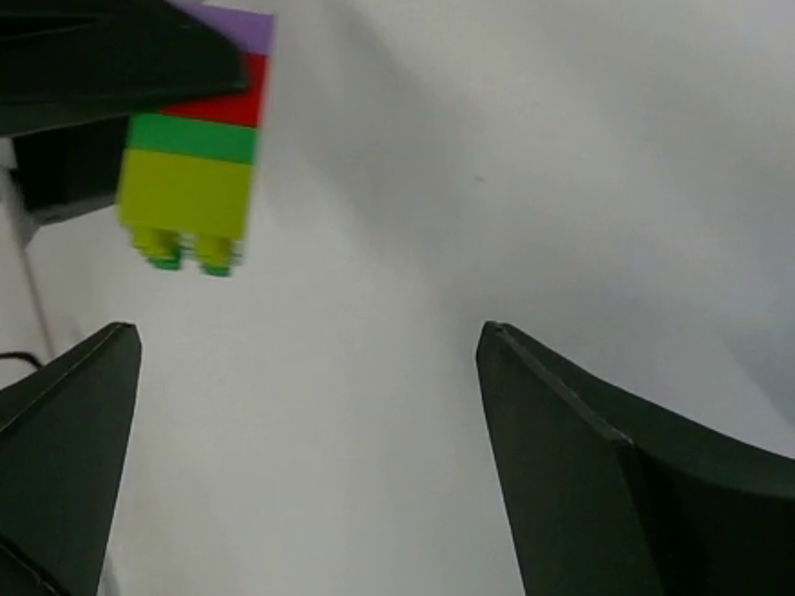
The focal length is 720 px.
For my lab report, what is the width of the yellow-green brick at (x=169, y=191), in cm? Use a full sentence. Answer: The width across the yellow-green brick at (x=169, y=191) works out to 1.9 centimetres.
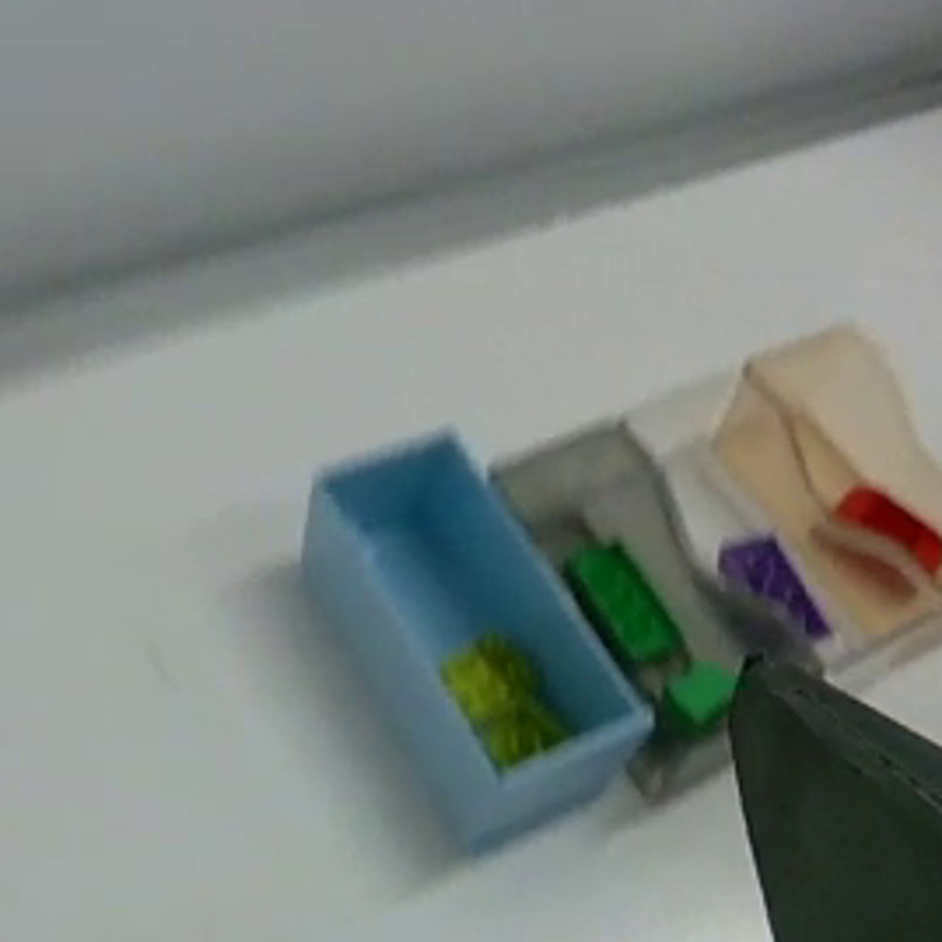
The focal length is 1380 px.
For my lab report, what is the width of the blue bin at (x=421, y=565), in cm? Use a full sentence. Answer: The width across the blue bin at (x=421, y=565) works out to 9.4 centimetres.
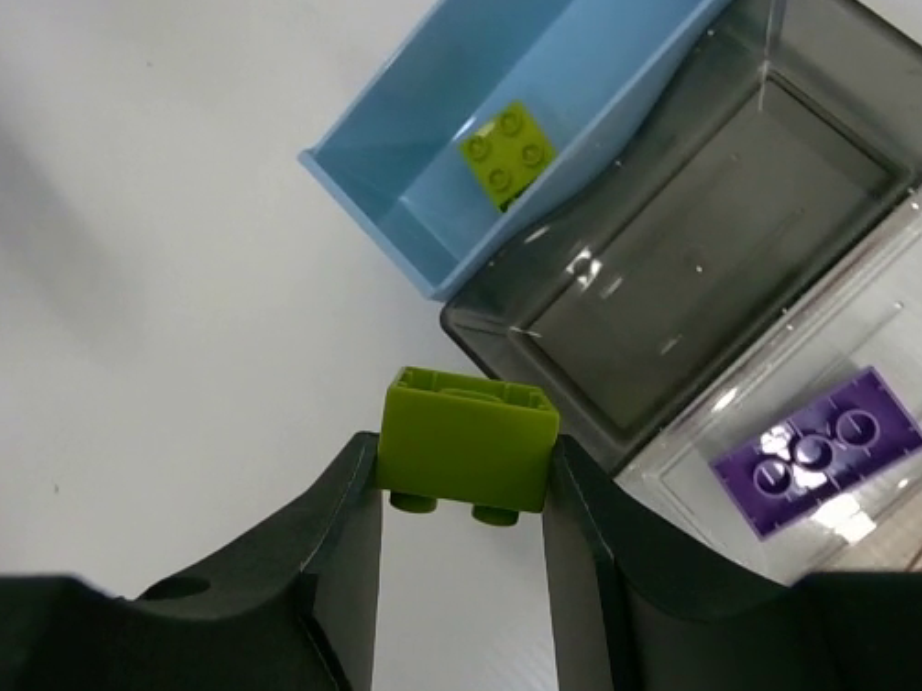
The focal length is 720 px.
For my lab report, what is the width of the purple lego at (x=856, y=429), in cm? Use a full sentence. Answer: The width across the purple lego at (x=856, y=429) works out to 3.1 centimetres.
